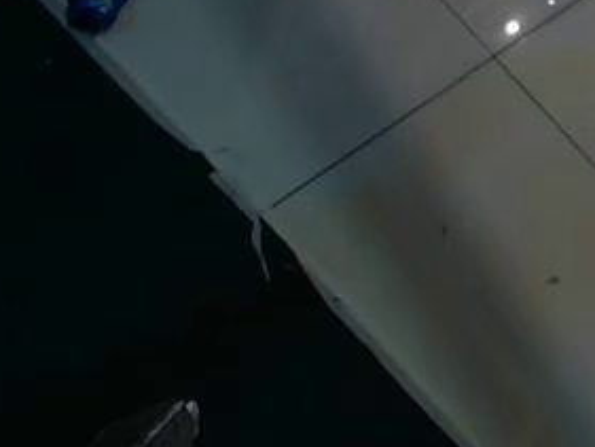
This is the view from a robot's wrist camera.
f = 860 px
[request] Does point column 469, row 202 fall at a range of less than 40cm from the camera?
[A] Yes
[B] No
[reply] [B]
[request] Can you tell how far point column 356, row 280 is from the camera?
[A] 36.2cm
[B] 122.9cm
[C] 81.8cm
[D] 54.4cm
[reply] [C]
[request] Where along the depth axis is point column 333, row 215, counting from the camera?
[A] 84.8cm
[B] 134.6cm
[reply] [A]
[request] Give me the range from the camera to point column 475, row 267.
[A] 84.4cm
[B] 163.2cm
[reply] [A]
